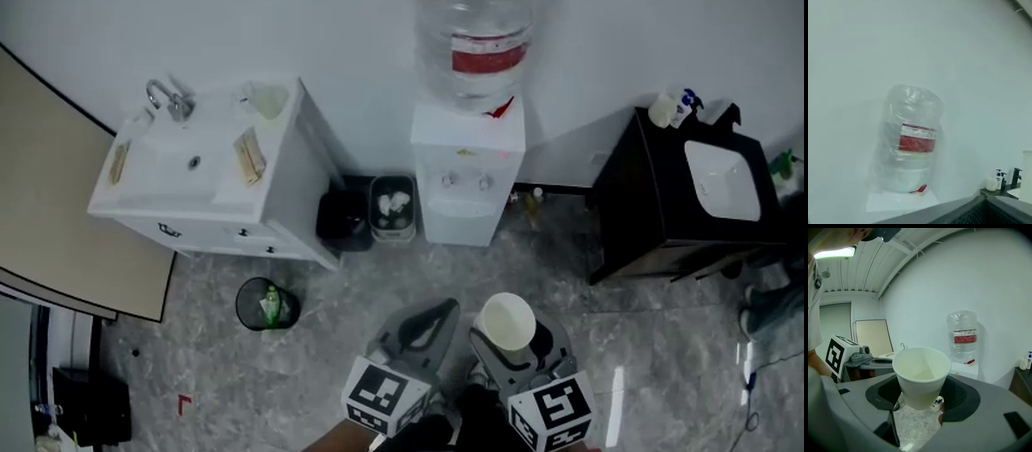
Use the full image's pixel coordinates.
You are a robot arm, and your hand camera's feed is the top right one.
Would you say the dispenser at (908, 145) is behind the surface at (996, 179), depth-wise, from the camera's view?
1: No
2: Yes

1

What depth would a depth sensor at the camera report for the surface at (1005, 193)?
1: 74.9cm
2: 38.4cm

1

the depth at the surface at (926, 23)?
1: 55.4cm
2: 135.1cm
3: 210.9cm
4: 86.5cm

4

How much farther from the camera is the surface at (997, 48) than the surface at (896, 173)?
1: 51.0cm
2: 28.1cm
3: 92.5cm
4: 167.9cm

1

